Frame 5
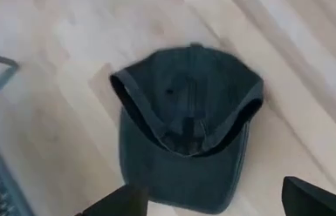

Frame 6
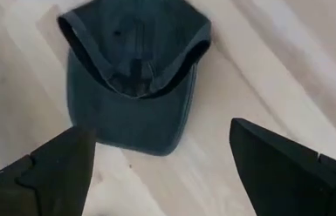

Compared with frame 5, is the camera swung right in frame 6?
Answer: yes
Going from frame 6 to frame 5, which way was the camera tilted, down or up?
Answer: up
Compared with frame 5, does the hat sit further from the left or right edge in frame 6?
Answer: right
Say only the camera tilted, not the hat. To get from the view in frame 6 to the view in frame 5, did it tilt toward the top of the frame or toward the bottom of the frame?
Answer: toward the top of the frame
